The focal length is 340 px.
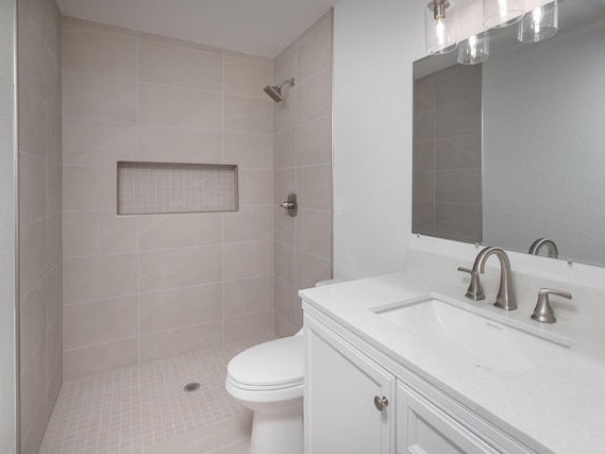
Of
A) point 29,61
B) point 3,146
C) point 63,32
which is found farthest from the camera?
point 63,32

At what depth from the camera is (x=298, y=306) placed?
7.88 feet

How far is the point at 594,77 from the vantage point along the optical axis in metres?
0.87

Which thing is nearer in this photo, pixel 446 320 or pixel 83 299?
pixel 446 320

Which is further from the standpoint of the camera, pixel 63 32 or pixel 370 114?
pixel 63 32

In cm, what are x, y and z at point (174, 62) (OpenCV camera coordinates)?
(-88, -113, 233)

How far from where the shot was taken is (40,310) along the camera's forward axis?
1640 mm

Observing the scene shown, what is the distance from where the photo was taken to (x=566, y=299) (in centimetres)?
92

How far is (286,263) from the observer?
2.56m

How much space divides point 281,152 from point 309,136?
0.45 metres

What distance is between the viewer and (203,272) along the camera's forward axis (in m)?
2.52

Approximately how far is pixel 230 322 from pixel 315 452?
1.62m

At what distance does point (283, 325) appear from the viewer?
8.63 feet

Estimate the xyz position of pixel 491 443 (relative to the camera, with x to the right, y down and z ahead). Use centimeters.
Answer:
(33, 37, 57)

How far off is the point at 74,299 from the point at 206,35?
1923 mm

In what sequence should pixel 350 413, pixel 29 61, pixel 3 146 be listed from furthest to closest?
pixel 29 61 > pixel 3 146 > pixel 350 413

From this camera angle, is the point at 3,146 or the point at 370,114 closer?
the point at 3,146

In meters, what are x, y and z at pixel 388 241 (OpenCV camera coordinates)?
(0.41, 0.07, 1.60)

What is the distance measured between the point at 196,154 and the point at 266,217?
2.31 feet

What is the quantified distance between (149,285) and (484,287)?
6.89ft

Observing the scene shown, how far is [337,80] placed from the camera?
6.32ft

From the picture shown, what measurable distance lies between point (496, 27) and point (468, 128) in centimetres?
32

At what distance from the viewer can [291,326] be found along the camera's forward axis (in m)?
2.51
